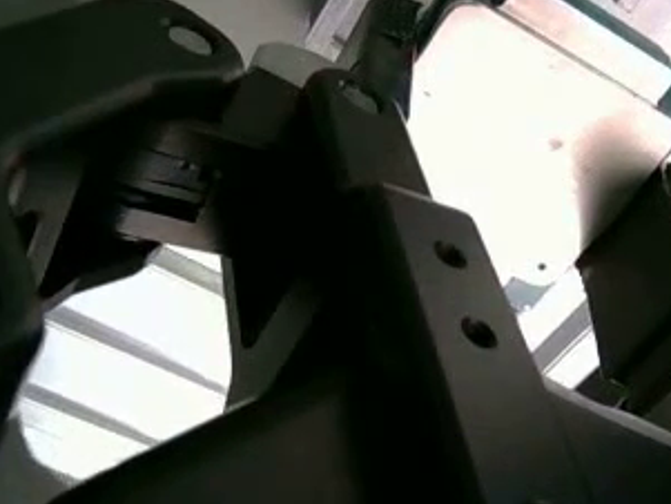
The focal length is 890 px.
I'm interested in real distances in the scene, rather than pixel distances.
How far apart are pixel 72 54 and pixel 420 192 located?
0.04 m

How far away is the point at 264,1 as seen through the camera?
222 mm

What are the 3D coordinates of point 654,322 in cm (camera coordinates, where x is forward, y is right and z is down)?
(13.9, 5.2, 1.1)

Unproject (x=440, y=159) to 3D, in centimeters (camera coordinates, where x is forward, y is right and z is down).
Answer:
(15.2, 1.8, -1.6)

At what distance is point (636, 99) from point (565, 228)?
0.03 meters

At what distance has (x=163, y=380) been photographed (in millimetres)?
318

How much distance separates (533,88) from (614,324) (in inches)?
1.69

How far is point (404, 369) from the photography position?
8.0cm

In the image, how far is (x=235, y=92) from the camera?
0.392 feet

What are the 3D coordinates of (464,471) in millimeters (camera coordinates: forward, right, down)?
(69, 10, 17)

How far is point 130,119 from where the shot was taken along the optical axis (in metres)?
0.10

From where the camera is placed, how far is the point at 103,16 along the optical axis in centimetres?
11.0

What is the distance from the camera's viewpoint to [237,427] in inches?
2.98

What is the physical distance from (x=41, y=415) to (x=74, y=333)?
0.144ft

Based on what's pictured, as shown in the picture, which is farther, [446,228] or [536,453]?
[446,228]

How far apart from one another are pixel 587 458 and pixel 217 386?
0.802 feet

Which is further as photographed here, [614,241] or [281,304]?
[614,241]

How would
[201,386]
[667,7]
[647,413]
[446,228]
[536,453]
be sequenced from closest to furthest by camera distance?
[536,453]
[446,228]
[647,413]
[667,7]
[201,386]

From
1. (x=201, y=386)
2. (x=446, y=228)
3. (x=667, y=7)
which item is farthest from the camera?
(x=201, y=386)

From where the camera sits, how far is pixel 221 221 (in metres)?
0.12

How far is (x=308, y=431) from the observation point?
0.253 feet

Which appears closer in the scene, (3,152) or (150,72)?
(3,152)

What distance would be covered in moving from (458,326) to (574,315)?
20.6 centimetres
